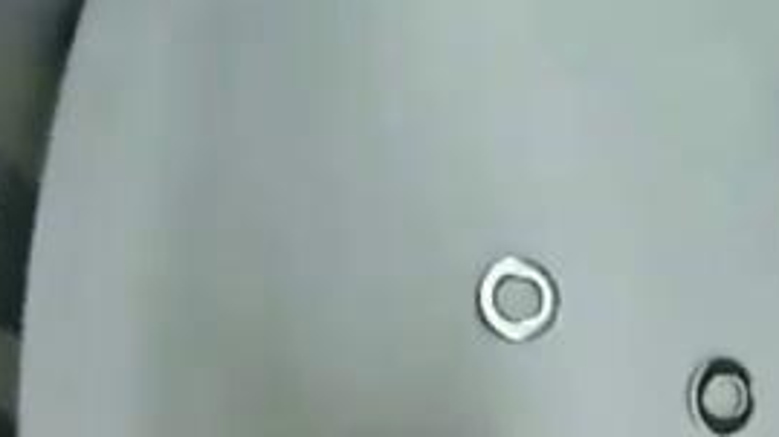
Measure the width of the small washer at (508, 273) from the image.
0.019 m
